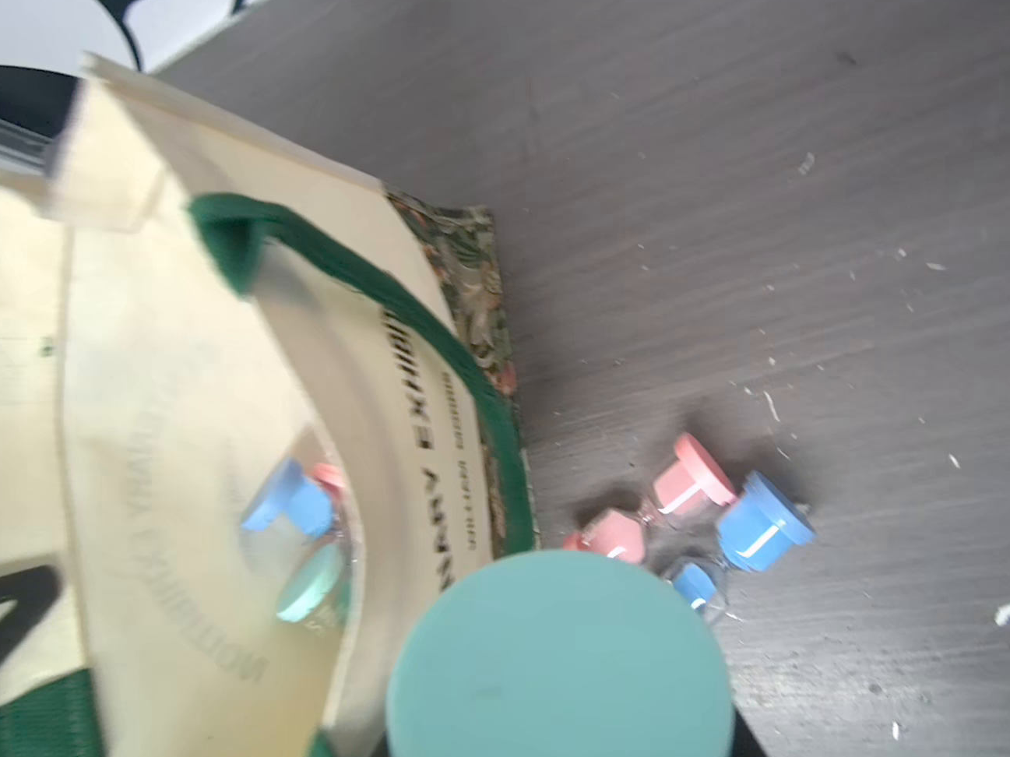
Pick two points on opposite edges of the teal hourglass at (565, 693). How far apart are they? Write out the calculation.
Physical size ≈ 4.2 cm
Edge pixels: (388, 693), (731, 693)
Size in pixels = 731 - 388 = 343 px
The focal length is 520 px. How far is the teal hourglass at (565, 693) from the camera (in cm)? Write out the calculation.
Depth = focal length × physical size / size in pixels = 520 × 4.2 / 343 = 6.4 cm
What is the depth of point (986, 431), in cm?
27.2
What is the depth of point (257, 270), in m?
0.167
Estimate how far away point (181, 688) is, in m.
0.252
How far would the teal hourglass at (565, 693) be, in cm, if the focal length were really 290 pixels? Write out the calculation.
Depth = focal length × physical size / size in pixels = 290 × 4.2 / 343 = 3.6 cm
